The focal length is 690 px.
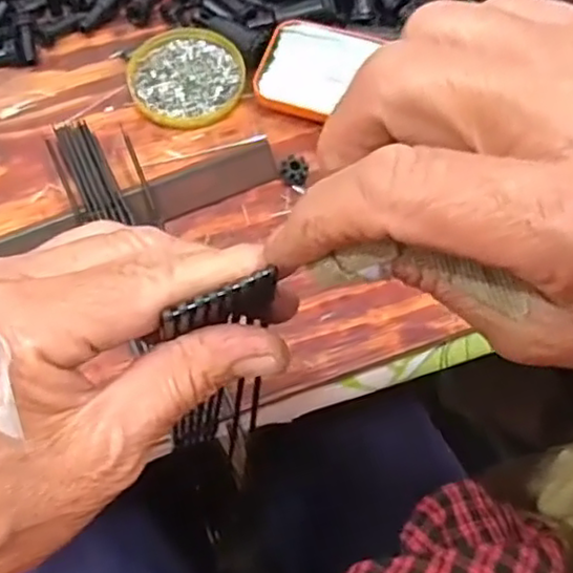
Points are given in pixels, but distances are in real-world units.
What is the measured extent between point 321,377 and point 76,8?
0.343 m

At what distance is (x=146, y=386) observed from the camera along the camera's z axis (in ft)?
0.638

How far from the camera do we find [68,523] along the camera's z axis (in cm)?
18.7

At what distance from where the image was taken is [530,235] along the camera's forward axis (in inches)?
5.89

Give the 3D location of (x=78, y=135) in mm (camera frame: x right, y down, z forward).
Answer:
(-138, -100, 444)

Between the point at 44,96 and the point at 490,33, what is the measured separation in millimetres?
407

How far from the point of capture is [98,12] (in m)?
0.518

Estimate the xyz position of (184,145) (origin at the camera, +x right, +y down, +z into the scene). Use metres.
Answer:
(-0.074, -0.100, 0.480)

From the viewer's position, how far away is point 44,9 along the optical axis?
0.516 meters

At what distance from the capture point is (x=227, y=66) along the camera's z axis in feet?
1.657

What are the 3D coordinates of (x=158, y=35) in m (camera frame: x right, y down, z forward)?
(-0.098, -0.191, 0.515)

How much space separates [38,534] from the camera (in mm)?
184

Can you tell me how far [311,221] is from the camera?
17.2 centimetres

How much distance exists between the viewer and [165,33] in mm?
515
